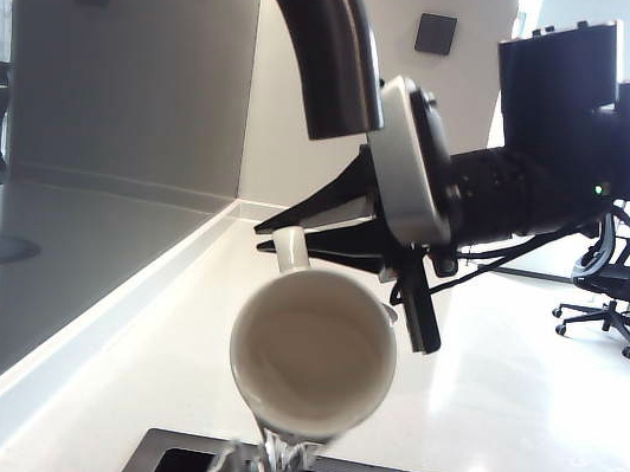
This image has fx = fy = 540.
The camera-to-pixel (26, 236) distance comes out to 46.7 centimeters.
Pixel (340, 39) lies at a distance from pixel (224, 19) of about 96.6 centimeters.
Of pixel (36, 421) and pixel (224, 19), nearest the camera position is pixel (36, 421).
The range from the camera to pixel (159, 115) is 75.4 centimeters.
